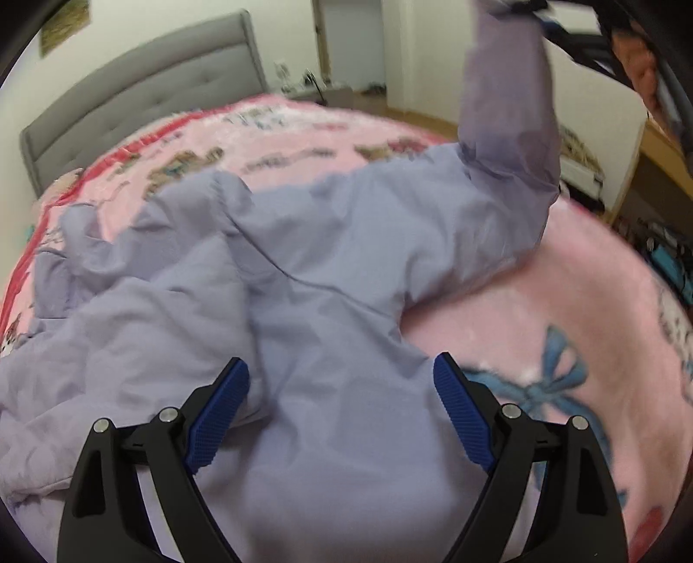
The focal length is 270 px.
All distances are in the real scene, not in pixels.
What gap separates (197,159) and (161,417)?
563mm

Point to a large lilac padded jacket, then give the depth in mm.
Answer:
(328, 269), 167 mm

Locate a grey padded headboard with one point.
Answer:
[143, 108]

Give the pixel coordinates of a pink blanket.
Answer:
(541, 303)

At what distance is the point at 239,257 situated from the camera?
0.570 ft

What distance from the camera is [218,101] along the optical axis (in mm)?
1059

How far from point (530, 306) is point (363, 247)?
0.449ft

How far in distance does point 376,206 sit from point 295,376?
148 mm

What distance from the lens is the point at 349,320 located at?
0.454ft

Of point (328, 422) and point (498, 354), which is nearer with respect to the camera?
point (328, 422)

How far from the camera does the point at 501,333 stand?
0.155m

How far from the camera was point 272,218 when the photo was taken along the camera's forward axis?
7.51 inches

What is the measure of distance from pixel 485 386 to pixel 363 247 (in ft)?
0.391

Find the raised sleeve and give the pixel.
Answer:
[506, 95]

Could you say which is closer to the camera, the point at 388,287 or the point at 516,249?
the point at 388,287

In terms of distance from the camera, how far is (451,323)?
0.164 m

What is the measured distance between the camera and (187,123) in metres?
0.787

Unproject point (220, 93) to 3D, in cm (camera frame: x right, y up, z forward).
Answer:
(-66.6, 108.1, 104.3)

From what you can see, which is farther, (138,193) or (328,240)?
(138,193)

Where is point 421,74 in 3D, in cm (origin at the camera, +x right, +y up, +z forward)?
(70.2, 192.7, 170.5)

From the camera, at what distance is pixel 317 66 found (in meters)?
1.402
